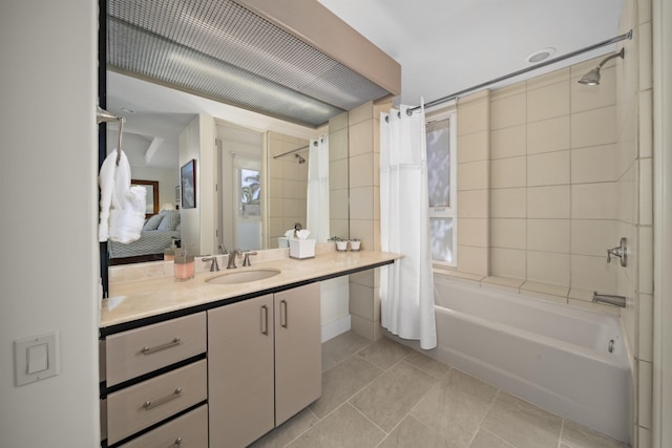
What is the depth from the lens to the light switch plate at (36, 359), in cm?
58.9
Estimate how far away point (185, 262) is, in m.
1.31
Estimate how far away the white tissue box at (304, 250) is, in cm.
194.1
